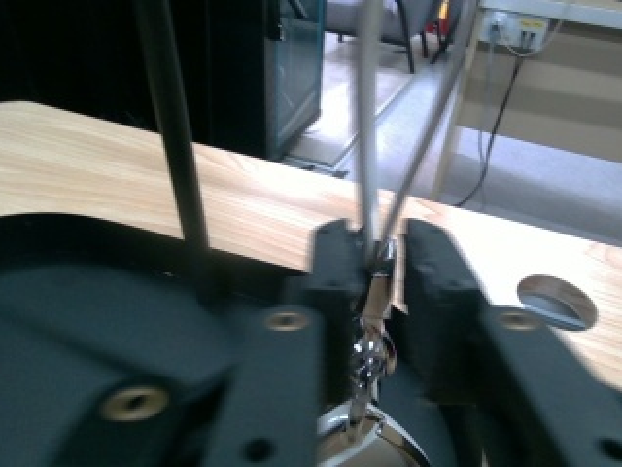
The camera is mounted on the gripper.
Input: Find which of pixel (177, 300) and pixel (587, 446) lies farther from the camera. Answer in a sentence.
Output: It's pixel (177, 300).
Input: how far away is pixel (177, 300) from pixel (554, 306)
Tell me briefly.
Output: Close to 22.8 centimeters.
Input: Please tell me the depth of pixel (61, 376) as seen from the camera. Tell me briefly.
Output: Close to 20.3 centimeters.
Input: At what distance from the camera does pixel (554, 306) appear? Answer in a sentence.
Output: Its depth is about 25.3 centimeters.
